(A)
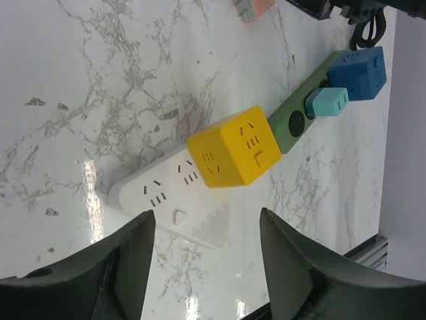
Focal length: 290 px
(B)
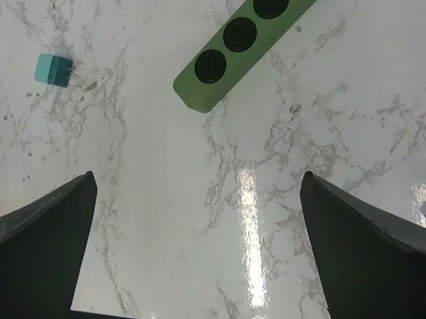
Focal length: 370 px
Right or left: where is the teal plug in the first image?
right
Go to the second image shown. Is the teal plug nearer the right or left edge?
left
